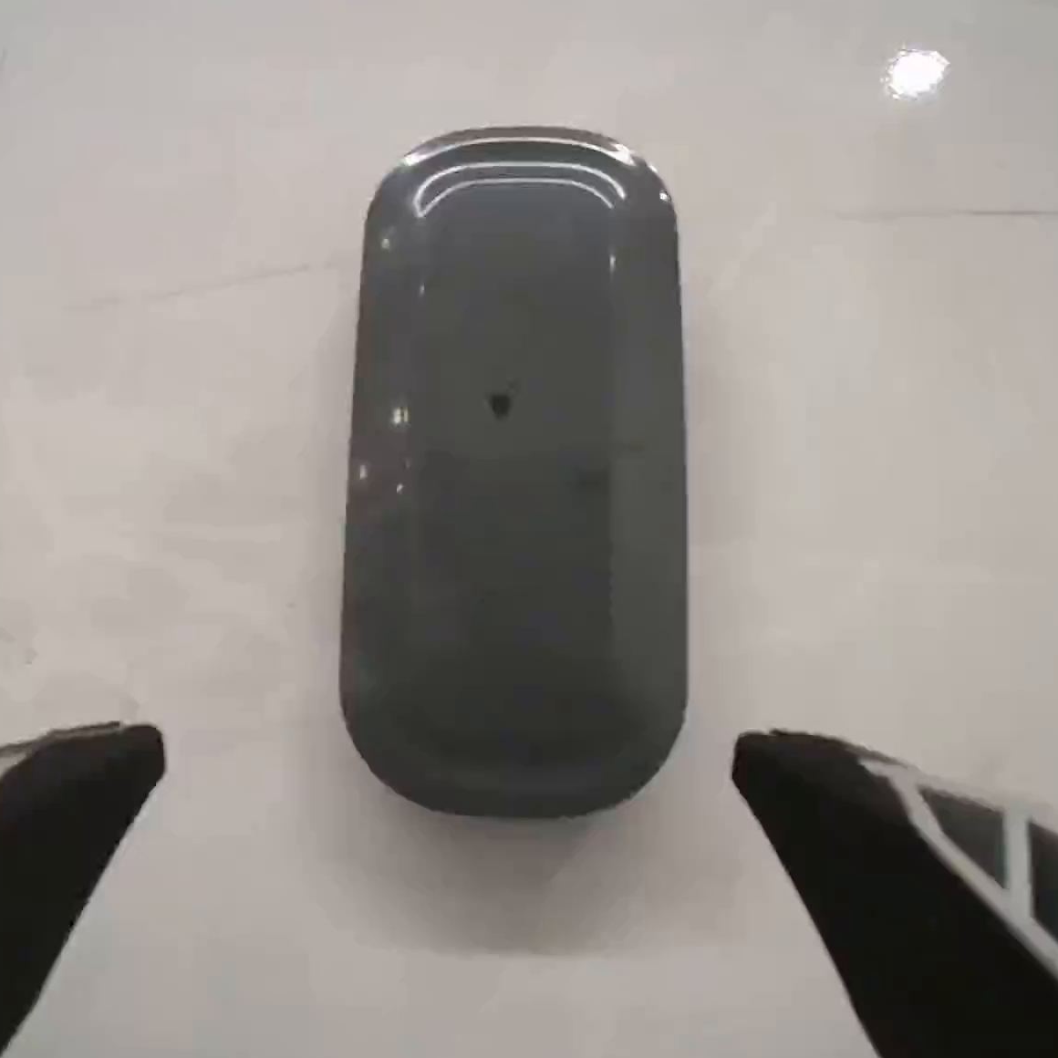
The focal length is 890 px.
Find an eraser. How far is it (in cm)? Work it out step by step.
Pixel: (512, 476)
Edge pixels: (513, 129), (513, 817)
Size in the image = 817 - 129 = 688 px
Actual size ~ 12.5 cm
Distance = focal length * actual size / size in the image = 890 * 12.5 / 688 = 16.2 cm
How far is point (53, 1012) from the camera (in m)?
0.163
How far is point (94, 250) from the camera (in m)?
0.194
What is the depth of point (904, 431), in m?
0.172
